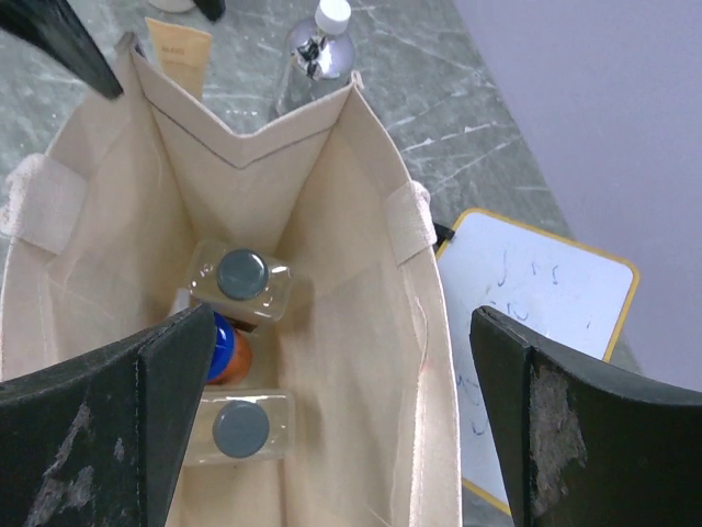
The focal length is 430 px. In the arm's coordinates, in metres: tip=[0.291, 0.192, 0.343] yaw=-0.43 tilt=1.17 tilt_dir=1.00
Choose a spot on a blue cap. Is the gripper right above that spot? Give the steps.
Blue cap: at (242, 425)
Where the gripper would land: (259, 353)
Error right in the image ≈ -0.022 m
Error up in the image ≈ -0.053 m
Image right, in the arm's axes = (cos(yaw), sin(yaw)) = (cos(-0.43), sin(-0.43)) = (0.909, -0.417)
Image up, in the arm's axes = (-sin(yaw), cos(yaw)) = (0.417, 0.909)
Move = error right × image right + error up × image up = -0.022 × (0.909, -0.417) + (-0.053) × (0.417, 0.909) = (-0.042, -0.039) m
Goal = tip + move = (0.291, 0.192) + (-0.042, -0.039) = (0.249, 0.153) m
Distance to move = √((-0.042)² + (-0.039)²) = 0.057 m
Lined up (within 0.02 m)? 0.057 ≥ 0.02, so no
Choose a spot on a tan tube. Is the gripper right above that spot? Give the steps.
Tan tube: at (181, 46)
Where the gripper would land: (259, 353)
Error right in the image ≈ -0.097 m
Error up in the image ≈ 0.262 m
Image right, in the arm's axes = (cos(yaw), sin(yaw)) = (cos(-0.43), sin(-0.43)) = (0.909, -0.417)
Image up, in the arm's axes = (-sin(yaw), cos(yaw)) = (0.417, 0.909)
Move = error right × image right + error up × image up = -0.097 × (0.909, -0.417) + 0.262 × (0.417, 0.909) = (0.021, 0.279) m
Goal = tip + move = (0.291, 0.192) + (0.021, 0.279) = (0.312, 0.471) m
Distance to move = √(0.021² + 0.279²) = 0.280 m
Lined up (within 0.02 m)? 0.280 ≥ 0.02, so no
